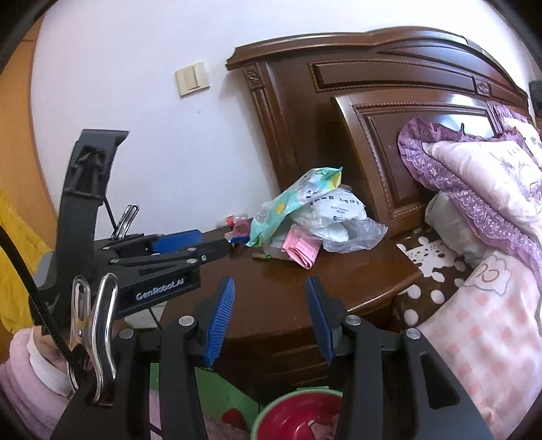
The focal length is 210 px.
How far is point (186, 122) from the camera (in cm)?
48.8
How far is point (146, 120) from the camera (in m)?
0.468
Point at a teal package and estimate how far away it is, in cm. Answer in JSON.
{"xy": [317, 182], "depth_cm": 35.2}
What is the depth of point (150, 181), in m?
0.549
